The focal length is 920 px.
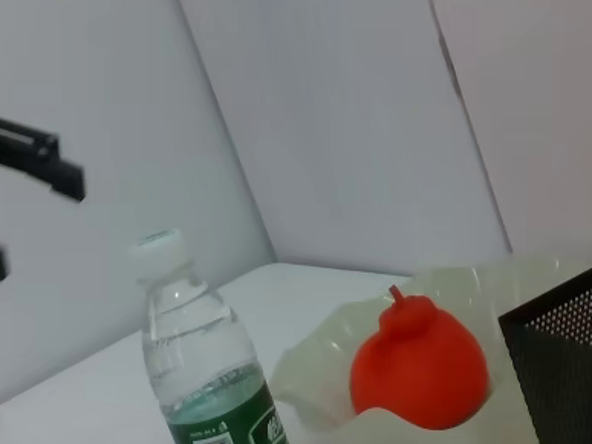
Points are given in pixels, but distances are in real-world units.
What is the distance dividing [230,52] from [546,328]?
60.9 cm

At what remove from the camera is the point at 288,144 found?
94.3 centimetres

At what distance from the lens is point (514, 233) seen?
0.711 m

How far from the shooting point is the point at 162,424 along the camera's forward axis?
28.75 inches

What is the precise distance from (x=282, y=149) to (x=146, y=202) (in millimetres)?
167

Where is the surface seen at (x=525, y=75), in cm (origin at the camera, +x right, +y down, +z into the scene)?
(15.6, -9.9, 63.3)

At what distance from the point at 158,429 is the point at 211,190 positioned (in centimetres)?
37.7

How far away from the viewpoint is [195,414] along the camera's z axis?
19.56 inches

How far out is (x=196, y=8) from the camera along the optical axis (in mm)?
985

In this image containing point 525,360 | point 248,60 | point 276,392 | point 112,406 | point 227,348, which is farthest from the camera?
point 248,60

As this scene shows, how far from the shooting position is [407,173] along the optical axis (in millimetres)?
791

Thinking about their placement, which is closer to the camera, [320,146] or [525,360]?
[525,360]

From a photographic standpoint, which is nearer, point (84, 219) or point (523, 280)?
point (523, 280)

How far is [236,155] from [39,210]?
235 millimetres

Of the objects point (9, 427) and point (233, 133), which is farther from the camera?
point (233, 133)

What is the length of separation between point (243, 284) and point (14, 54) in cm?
34.3

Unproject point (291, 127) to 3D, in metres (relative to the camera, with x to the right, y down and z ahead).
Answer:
(-0.005, -0.094, 0.922)

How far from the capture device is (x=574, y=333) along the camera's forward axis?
1.421 ft

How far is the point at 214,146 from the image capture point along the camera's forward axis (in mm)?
1046

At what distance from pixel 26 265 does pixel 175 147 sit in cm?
20.5

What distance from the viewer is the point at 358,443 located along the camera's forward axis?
498mm

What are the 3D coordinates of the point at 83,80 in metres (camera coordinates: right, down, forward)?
(-0.223, -0.148, 0.961)

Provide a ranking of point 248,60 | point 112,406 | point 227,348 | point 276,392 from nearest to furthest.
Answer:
point 227,348 → point 276,392 → point 112,406 → point 248,60
